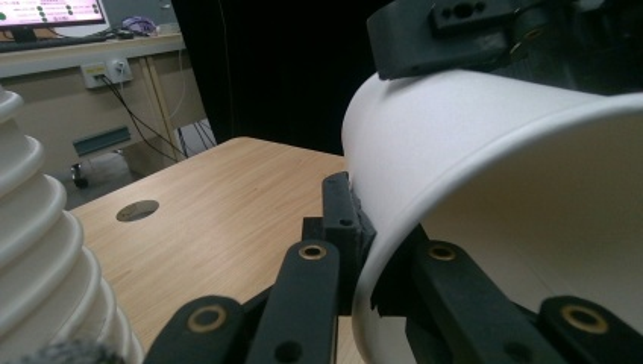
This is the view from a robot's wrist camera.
1. How far away does the spot at (207, 299) sit from the point where this was shot?
about 6.3 cm
2. Determine whether the spot at (396, 131) is located at a distance greater than 4.6 cm from the camera. Answer yes or no.
yes
3. How far do you reckon the spot at (38, 112) is from the spot at (564, 210)?
about 154.7 cm
4. Depth to the spot at (420, 167), please.
about 7.3 cm
